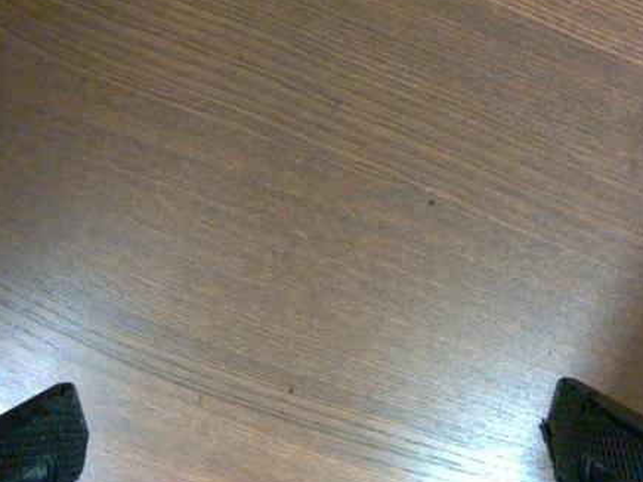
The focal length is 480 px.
Judging by eye, point (438,432) is 300 mm from the camera.
The 3D distance between point (158,469) and point (639,3) comes to 390 mm.
Judging by eye, point (283,148) is 266 mm from the camera.
Comparing point (575,263) with point (158,469), the object at greater depth is point (158,469).
distance from point (438,432) to point (575,263) is roughly 131 mm
Of point (639,3) and point (31,371), the one with the larger depth is point (31,371).
The z-distance from the camera to point (184,155) is 270 mm.
The vector from point (184,155) to point (283,148) has a length of 56 mm.
